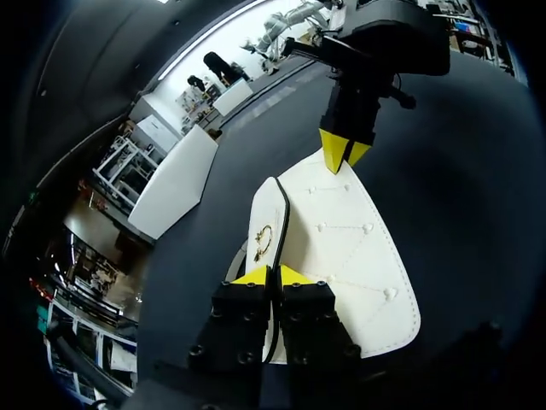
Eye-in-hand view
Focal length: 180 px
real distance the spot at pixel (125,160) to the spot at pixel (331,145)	13.9 feet
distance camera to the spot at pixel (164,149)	13.1 feet
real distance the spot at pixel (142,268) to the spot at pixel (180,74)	17.5 feet
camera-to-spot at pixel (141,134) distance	11.7 feet
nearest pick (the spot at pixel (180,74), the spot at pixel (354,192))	the spot at pixel (354,192)
